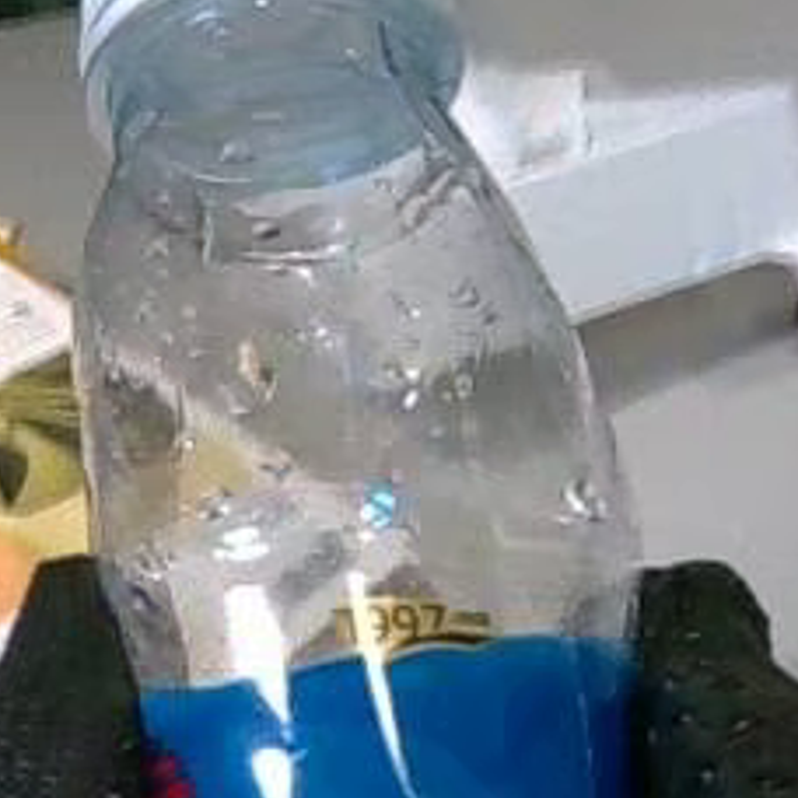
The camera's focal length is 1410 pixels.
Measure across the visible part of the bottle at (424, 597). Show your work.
True size ≈ 3.2 cm
Endpoints: (114, 612), (635, 588)
Apparent size = √((635 - 114)² + (612 - 588)²) = 522 px
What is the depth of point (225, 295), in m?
0.091
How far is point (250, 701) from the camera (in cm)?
7.8
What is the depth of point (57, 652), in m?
0.085
